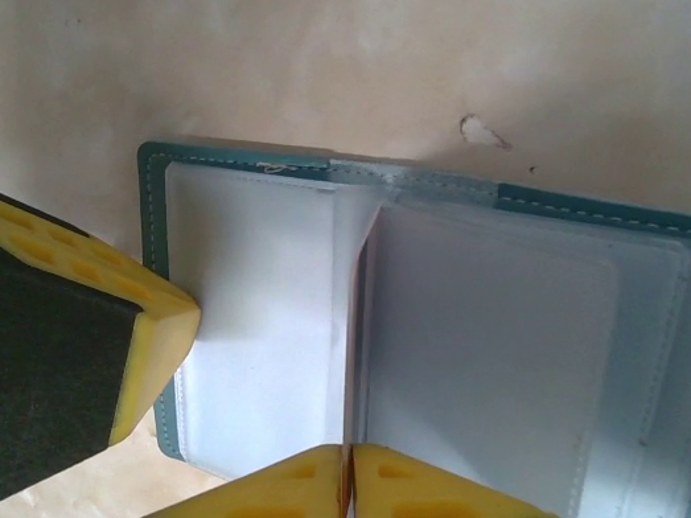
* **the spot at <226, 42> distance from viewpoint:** 0.131 m
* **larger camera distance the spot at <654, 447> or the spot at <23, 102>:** the spot at <23, 102>
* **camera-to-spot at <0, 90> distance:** 0.164 m
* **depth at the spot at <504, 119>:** 0.111 m
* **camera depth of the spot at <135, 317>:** 0.111 m
